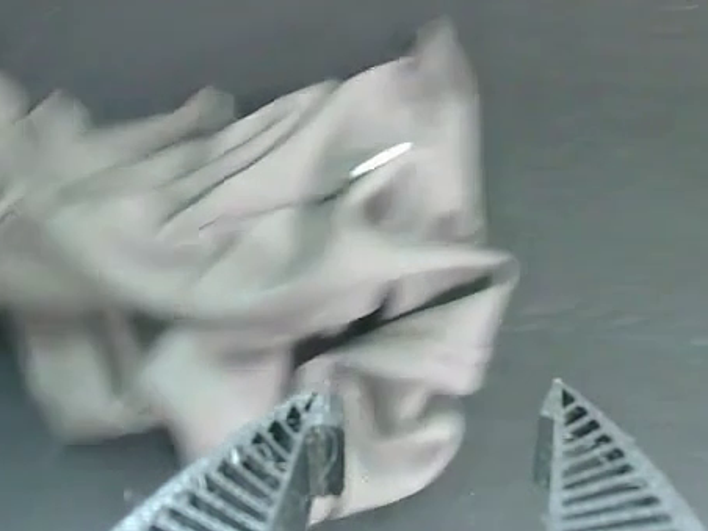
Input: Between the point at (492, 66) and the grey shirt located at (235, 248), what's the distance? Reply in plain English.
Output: I'd say 15.4 centimeters.
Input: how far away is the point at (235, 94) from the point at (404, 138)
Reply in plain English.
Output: I get 8.2 centimeters.
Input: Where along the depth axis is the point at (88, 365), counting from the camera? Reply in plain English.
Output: I'd estimate 27.4 centimeters.
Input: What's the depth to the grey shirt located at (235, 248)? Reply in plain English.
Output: The depth is 25.6 centimeters.
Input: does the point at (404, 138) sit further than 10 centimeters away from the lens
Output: yes
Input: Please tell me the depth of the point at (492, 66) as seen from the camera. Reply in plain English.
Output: 32.7 centimeters.
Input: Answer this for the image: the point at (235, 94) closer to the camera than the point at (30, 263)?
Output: no
